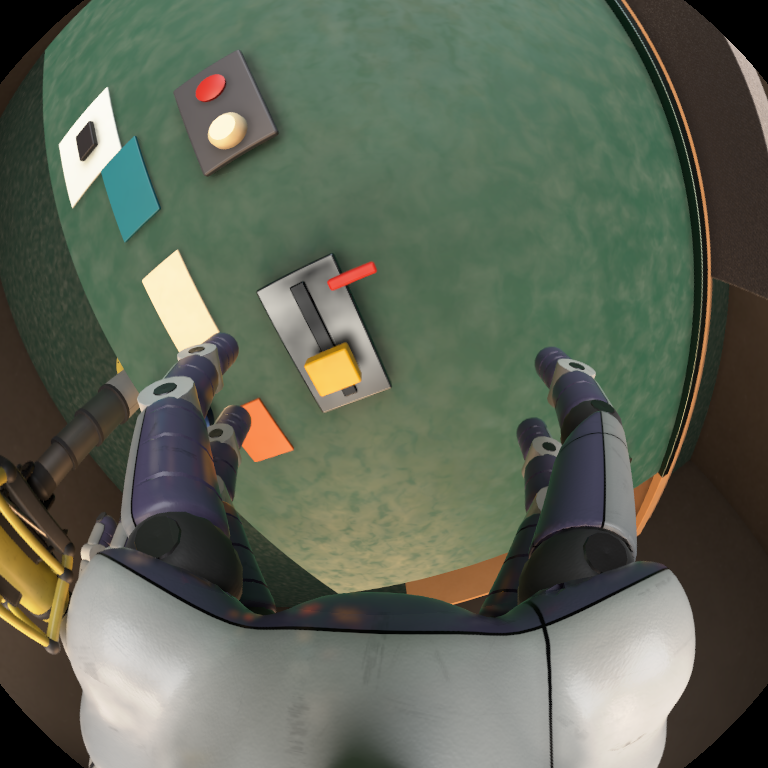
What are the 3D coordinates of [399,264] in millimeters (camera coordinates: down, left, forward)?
(-138, -18, 319)

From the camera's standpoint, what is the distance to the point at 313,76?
19.8 centimetres

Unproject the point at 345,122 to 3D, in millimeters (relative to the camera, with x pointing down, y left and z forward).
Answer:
(-291, 43, 234)

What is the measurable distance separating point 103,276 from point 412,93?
1.616ft

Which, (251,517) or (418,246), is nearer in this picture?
(418,246)

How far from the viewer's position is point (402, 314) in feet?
1.141

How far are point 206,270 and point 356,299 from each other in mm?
197

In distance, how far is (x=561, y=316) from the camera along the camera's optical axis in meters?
0.355

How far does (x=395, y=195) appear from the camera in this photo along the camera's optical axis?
0.280 m

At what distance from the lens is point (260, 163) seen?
24.9 cm

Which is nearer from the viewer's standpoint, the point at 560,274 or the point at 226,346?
the point at 226,346

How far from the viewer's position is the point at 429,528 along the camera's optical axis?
1.824ft

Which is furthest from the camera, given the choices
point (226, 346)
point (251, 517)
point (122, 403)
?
point (122, 403)

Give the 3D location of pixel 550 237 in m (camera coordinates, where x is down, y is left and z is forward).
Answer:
(-0.189, -0.214, 0.304)

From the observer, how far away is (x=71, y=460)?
1.684 ft

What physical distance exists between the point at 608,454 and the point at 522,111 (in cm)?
40.3

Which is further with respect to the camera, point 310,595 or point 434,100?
point 310,595

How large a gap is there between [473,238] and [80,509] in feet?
8.569

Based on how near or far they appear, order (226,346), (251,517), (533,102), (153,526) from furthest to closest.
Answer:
(251,517), (533,102), (226,346), (153,526)

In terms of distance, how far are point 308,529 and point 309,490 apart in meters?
0.129

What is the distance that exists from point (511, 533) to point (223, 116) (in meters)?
0.906

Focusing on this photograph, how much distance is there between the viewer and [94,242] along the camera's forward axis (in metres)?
0.251

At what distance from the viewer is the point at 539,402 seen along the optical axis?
0.421m
